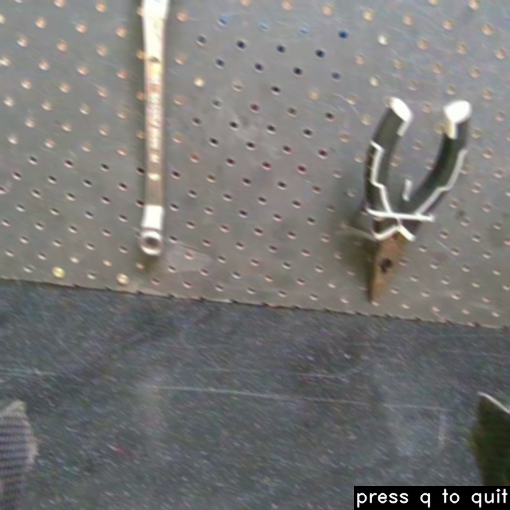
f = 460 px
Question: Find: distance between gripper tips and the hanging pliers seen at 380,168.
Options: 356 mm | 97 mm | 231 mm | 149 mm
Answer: 231 mm

